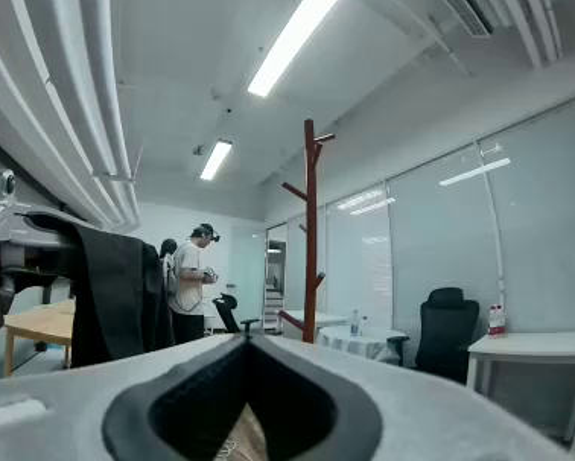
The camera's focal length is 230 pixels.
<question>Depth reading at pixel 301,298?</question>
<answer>372 cm.</answer>
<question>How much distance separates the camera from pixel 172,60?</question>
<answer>186 cm.</answer>
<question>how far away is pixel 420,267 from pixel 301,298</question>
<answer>202 cm.</answer>
